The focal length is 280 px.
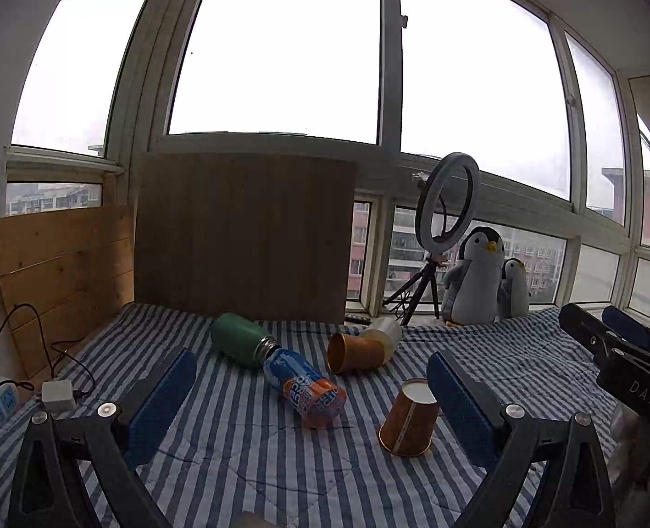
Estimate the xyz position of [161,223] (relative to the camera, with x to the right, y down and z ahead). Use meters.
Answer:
(-0.405, -0.101, 0.614)

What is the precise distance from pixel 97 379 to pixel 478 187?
2.998 ft

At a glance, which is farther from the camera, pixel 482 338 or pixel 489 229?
pixel 489 229

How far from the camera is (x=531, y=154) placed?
79.1 cm

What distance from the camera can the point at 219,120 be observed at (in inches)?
25.79

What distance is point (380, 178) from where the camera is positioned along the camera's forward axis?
0.701 metres

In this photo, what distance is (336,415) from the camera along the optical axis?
351mm

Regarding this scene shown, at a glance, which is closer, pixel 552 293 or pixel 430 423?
pixel 430 423

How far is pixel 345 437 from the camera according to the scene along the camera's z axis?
0.314m

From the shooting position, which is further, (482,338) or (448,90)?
(448,90)

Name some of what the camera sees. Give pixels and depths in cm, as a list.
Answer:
- orange paper cup [408,418]: 28.0 cm
- striped quilt [228,440]: 27.9 cm

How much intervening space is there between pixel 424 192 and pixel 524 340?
49.7 cm

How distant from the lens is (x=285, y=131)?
26.85 inches

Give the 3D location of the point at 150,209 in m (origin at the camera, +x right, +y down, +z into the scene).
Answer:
(-0.439, -0.139, 0.608)

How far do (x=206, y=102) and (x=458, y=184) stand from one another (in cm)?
73.0

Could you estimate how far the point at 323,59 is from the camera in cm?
64.3

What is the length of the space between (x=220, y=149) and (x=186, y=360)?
678mm

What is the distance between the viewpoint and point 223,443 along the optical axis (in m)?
0.272
